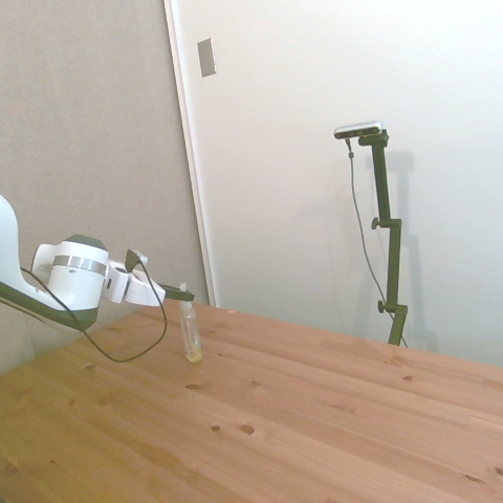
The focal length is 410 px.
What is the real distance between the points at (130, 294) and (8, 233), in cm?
29.4
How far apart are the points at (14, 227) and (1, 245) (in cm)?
3.2
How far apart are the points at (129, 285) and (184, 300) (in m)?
0.169
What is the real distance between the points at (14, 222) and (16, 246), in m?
0.036
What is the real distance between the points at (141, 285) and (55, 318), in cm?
18.5
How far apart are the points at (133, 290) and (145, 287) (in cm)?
2.4
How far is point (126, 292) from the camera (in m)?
0.840
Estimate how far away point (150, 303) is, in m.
0.846
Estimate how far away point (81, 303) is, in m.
0.740
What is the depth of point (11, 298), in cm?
62.6
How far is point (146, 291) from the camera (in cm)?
84.0
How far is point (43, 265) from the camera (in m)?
0.795
